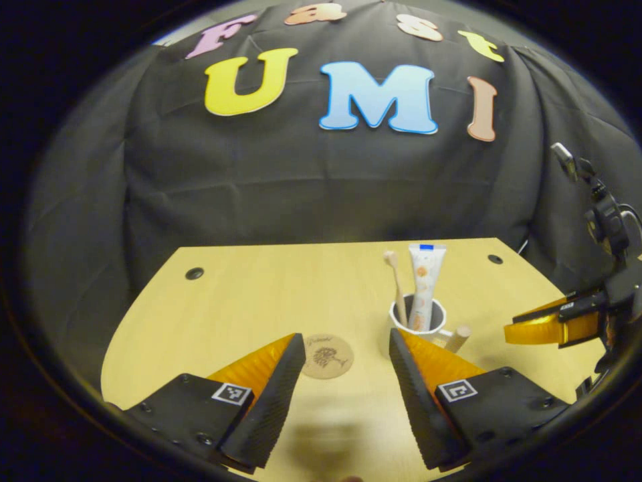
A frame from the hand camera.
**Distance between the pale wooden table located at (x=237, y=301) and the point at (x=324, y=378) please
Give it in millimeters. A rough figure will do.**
256

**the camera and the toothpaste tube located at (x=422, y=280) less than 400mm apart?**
yep

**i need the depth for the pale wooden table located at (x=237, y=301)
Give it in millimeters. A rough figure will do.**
421

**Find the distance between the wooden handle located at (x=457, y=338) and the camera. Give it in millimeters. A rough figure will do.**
207

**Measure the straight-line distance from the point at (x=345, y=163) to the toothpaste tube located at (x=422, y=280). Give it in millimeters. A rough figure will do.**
538

